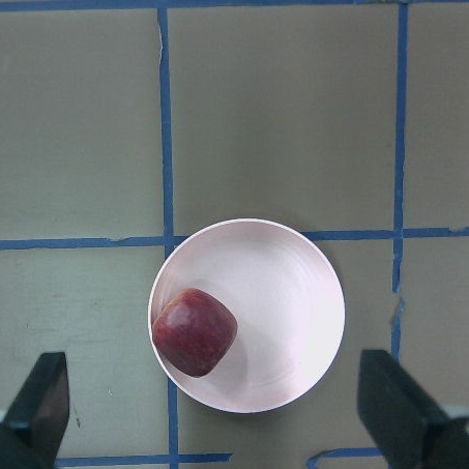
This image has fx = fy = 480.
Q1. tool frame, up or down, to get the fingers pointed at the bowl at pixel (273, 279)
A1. down

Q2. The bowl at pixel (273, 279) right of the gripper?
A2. yes

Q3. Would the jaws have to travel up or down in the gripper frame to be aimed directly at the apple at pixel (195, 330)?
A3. down

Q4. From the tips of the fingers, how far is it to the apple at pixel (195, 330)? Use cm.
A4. 27.6

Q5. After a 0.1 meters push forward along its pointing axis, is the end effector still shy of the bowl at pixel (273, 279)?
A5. yes

